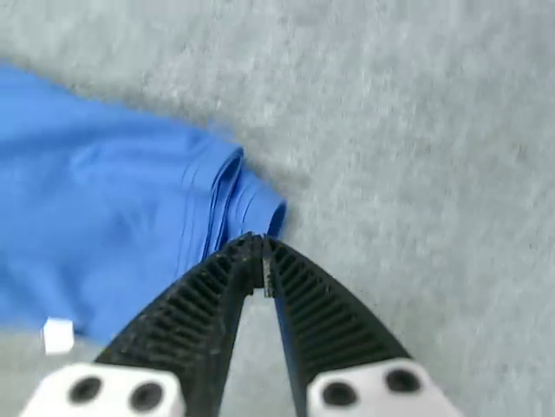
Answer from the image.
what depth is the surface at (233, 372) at Approximately 10.8 inches.
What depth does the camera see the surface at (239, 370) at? Looks like 10.8 inches.
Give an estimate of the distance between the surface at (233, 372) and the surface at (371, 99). They're about 8.1 inches apart.
